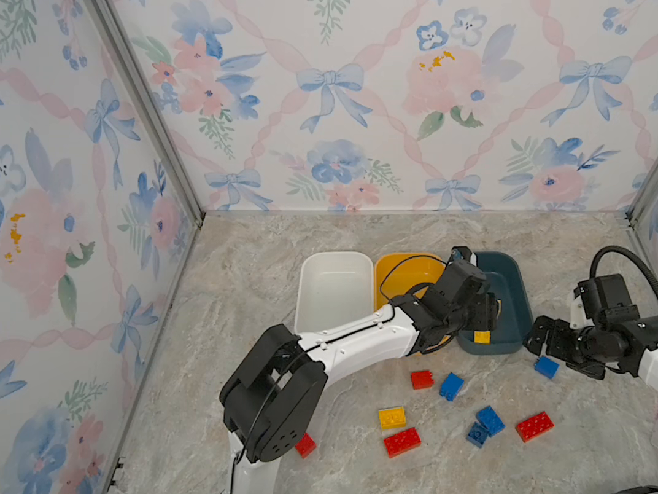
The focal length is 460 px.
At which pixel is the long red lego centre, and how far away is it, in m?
(396, 445), 0.838 m
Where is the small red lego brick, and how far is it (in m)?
(421, 380), 0.937 m
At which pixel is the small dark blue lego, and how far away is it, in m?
(478, 435), 0.852 m
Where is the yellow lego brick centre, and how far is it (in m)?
(392, 418), 0.882 m
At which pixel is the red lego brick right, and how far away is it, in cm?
(541, 424), 86.2 cm
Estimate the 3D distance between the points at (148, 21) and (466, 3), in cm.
60.9
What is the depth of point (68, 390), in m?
0.768
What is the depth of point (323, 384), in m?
0.485
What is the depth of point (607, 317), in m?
0.654
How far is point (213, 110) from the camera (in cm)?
103.4
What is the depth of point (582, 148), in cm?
111.8
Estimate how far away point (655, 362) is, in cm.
55.8
